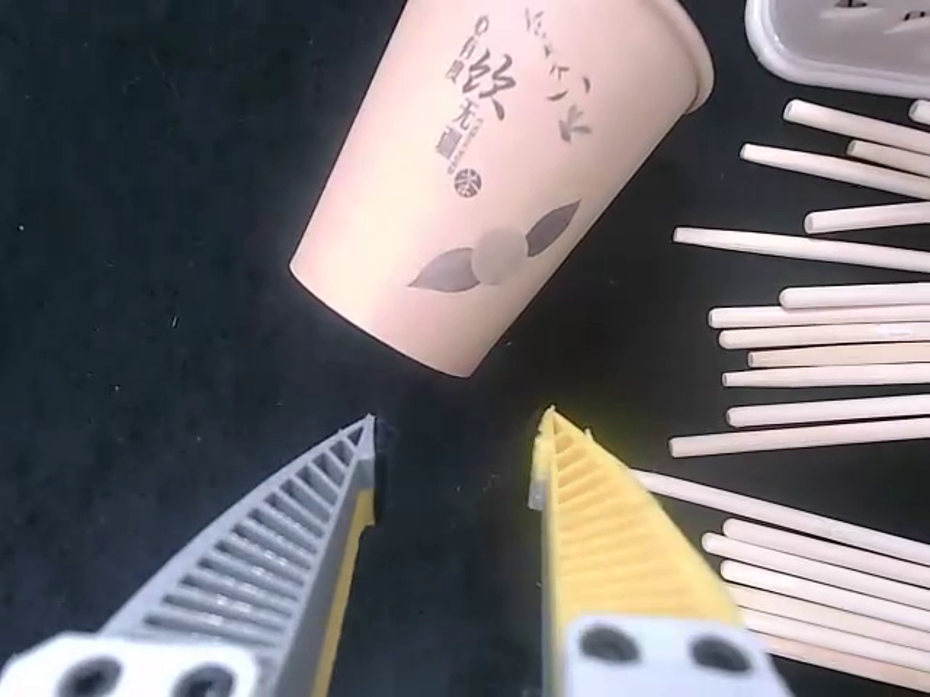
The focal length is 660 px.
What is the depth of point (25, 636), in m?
0.200
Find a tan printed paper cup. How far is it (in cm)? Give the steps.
Position in the image: (494, 174)
Edges: (384, 54), (589, 228)
Apparent span = √((589 - 384)² + (228 - 54)²) = 269 px
True span ≈ 5.9 cm
Depth = focal length · true span / apparent span = 660 · 5.9 / 269 = 14.5 cm
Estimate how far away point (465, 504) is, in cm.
19.2
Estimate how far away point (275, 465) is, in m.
0.195
